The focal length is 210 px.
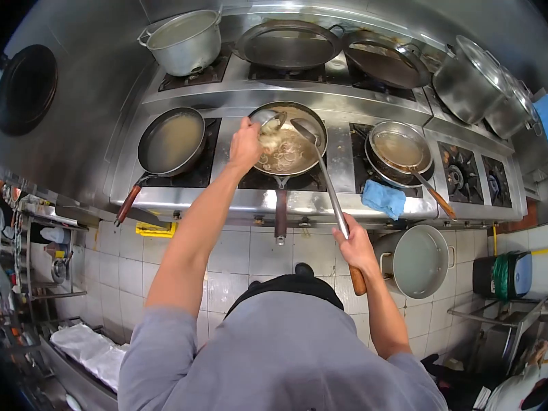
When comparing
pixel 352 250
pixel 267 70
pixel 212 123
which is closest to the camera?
pixel 352 250

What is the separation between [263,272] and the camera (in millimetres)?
1337

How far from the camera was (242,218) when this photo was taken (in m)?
1.385

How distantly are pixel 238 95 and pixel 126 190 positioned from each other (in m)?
0.621

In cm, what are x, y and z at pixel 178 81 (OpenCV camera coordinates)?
(-42.5, -54.1, 73.4)

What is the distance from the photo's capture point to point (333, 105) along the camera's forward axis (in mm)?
746

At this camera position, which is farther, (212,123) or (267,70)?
(212,123)

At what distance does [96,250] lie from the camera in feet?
4.421

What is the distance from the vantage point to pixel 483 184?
2.182 ft

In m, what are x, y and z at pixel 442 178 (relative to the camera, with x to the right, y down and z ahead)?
(0.709, -0.119, 0.675)

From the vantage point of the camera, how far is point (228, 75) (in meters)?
0.722

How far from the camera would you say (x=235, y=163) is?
0.448 meters

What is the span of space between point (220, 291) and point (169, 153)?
3.291 ft

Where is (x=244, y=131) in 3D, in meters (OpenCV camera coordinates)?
(-0.070, -0.171, 0.468)

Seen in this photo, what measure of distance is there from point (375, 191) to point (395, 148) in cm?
18.9

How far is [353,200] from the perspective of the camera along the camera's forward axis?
0.691 m

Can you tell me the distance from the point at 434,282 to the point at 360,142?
0.759 metres

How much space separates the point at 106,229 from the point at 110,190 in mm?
1017

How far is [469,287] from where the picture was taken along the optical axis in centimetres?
118.0

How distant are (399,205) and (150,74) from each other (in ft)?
4.494

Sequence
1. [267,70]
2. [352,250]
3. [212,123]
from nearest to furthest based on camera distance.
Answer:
1. [352,250]
2. [267,70]
3. [212,123]

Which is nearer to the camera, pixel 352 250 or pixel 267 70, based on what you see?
pixel 352 250
